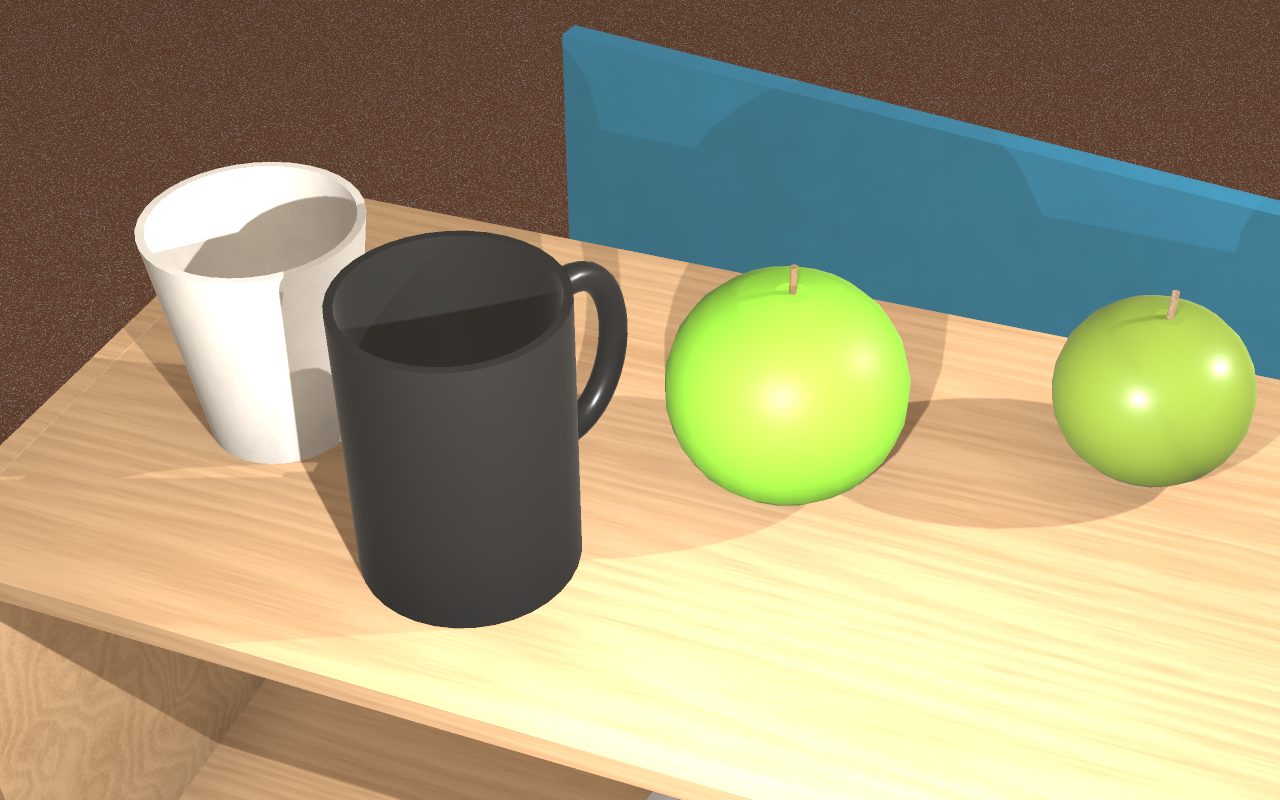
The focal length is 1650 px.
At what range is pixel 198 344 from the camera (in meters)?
0.553

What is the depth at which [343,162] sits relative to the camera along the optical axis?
3288mm

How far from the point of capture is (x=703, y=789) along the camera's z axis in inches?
18.81

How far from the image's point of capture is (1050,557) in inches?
21.68

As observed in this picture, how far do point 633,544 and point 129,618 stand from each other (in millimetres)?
165

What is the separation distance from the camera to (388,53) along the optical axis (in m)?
3.664

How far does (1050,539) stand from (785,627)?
101mm

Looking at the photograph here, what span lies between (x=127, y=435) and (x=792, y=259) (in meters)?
0.813

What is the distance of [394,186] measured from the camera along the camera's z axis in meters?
3.214

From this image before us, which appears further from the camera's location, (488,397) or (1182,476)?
(1182,476)

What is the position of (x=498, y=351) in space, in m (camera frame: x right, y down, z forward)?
(-0.047, -0.016, 0.545)

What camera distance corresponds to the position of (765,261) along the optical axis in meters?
1.358

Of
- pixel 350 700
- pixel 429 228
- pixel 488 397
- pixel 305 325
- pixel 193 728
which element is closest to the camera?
pixel 488 397

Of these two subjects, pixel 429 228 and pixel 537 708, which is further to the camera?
pixel 429 228

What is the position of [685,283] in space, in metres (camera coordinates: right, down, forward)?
(0.019, -0.048, 0.679)

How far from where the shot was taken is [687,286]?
0.677m

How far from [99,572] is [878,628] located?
256 mm
